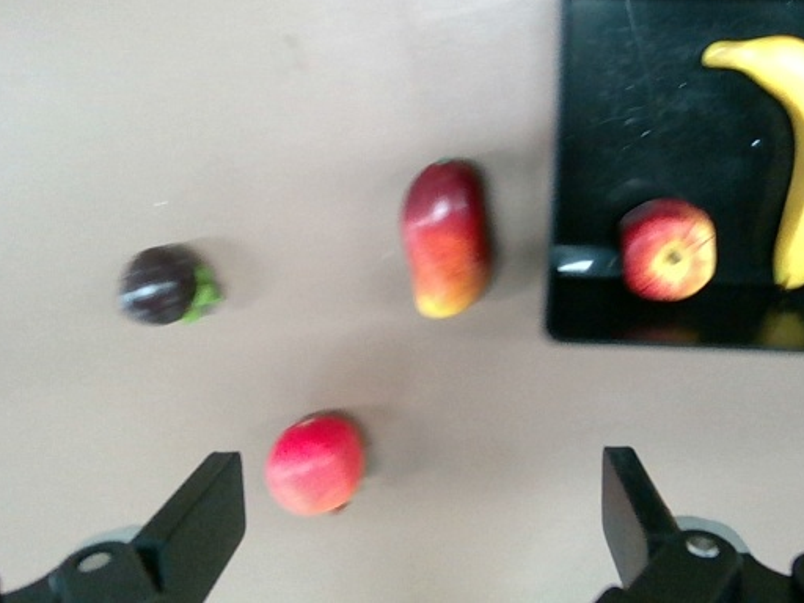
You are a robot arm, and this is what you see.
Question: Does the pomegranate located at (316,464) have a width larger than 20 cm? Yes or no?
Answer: no

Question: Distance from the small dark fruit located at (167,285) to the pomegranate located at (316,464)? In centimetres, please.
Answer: about 18.6 cm

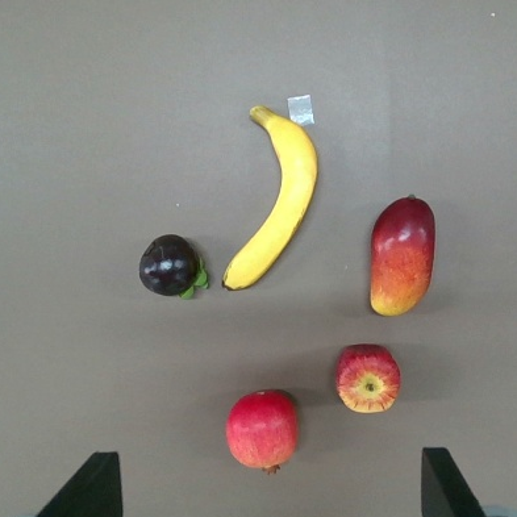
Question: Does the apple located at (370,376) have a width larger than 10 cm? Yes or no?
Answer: no

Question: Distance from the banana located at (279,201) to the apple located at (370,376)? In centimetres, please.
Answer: about 19.8 cm

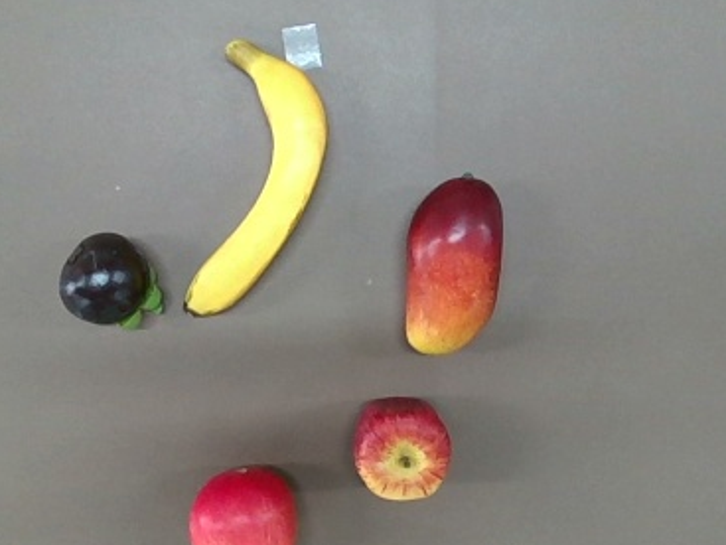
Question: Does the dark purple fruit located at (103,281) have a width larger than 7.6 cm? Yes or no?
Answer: no

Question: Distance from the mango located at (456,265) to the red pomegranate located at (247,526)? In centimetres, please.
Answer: about 22.3 cm

